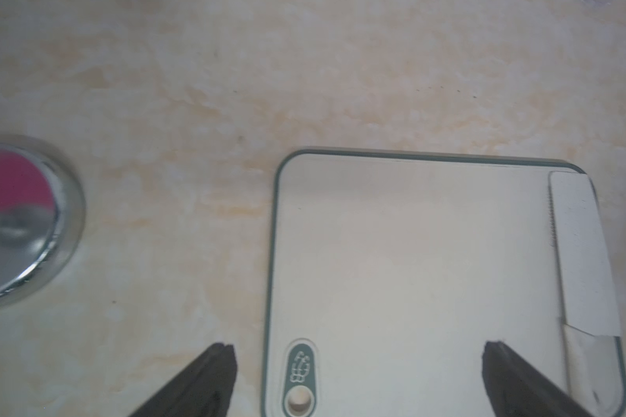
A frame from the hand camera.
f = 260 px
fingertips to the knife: 14.4 inches
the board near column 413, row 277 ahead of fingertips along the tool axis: 6.1 inches
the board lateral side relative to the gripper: Right
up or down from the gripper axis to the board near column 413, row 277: Down
